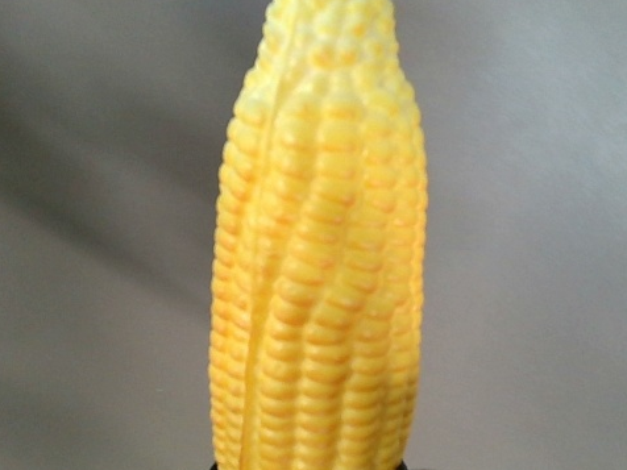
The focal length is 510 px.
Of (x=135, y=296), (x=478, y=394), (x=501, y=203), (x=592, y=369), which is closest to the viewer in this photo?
(x=501, y=203)

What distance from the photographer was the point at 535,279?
300 mm

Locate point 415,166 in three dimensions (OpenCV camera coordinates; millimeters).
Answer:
(19, -13, 96)

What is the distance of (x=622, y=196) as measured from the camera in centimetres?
27.3

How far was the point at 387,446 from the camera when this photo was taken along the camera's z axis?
10.9 centimetres

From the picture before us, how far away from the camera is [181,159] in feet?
1.058

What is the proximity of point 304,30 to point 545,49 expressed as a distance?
21.0 cm

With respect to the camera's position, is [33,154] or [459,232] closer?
[459,232]

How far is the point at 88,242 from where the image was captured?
0.359 meters

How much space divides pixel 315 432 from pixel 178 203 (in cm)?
25.3

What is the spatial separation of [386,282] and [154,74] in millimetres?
256

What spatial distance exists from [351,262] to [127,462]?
419mm

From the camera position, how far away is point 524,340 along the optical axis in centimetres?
31.5

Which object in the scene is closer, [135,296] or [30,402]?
[135,296]

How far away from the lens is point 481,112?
274 millimetres

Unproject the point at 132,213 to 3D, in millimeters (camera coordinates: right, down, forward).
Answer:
(-118, -13, 343)

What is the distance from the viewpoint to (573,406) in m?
0.324

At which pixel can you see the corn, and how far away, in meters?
[320,296], 0.096 meters
